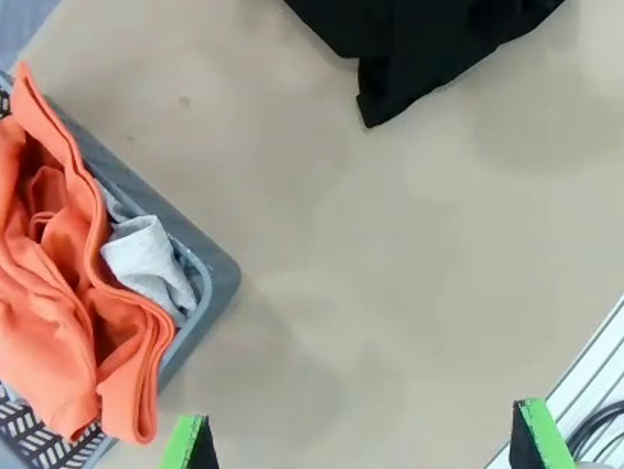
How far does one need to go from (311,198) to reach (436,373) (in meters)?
0.181

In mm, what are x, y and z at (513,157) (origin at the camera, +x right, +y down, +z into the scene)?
(169, -66, 439)

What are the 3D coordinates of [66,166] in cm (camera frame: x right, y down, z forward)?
(-16.4, -4.5, 34.1)

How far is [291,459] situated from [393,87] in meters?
0.325

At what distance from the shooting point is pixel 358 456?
0.452 metres

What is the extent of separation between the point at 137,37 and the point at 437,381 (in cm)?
41.1

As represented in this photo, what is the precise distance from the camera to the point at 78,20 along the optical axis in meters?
0.485

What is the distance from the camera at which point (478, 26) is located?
1.321ft

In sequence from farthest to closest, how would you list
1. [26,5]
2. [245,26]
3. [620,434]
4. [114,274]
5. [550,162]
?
[26,5]
[620,434]
[245,26]
[550,162]
[114,274]

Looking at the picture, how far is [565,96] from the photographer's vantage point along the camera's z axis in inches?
17.10

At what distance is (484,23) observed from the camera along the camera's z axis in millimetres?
401

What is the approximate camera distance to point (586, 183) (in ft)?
1.418

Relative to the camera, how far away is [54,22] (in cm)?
48.9

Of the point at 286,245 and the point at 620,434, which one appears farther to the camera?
the point at 620,434

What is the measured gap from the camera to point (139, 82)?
0.476 metres

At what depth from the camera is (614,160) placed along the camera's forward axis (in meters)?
0.429

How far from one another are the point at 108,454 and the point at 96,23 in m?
0.413

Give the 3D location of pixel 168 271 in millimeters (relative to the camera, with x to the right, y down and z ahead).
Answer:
(-90, 23, 336)

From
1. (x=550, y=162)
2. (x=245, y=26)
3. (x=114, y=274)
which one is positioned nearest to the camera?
(x=114, y=274)

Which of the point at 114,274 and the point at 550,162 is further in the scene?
the point at 550,162

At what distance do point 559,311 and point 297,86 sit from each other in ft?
0.972

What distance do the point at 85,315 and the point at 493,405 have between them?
1.097 ft

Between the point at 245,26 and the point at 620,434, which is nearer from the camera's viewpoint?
the point at 245,26
